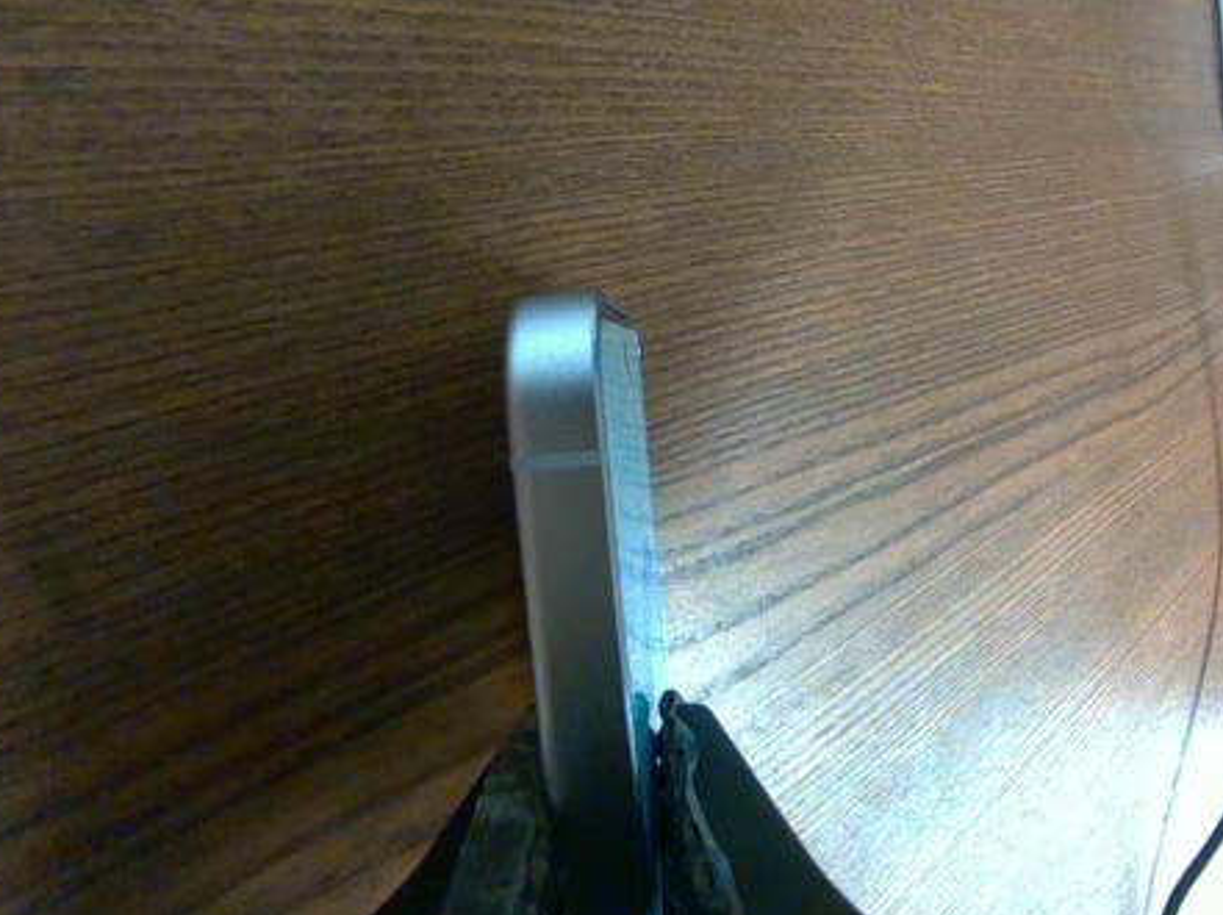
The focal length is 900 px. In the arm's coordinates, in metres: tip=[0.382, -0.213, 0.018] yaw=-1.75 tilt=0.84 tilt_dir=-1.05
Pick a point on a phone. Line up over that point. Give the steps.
Phone: pixel (578, 403)
Going straight down, the gripper lands at: (459, 690)
Offset right in the picture ≈ -0.021 m (as if seen from straight overhead; perspective puts the point's pixel right of the landing spot)
Offset up in the picture ≈ 0.034 m
Picture right, in the arm's axes = (cos(yaw), sin(yaw)) = (cos(-1.75), sin(-1.75)) = (-0.178, -0.984)
Picture up, in the arm's axes = (-sin(yaw), cos(yaw)) = (0.984, -0.178)
Move = offset right · picture right + offset up · picture up = -0.021 · (-0.178, -0.984) + 0.034 · (0.984, -0.178) = (0.037, 0.015) m
Target = tip + move = (0.382, -0.213) + (0.037, 0.015) = (0.419, -0.198) m
Distance to move = √(0.037² + 0.015²) = 0.040 m
Lined up to begin with (within 0.02 m)? 0.040 ≥ 0.02, so no
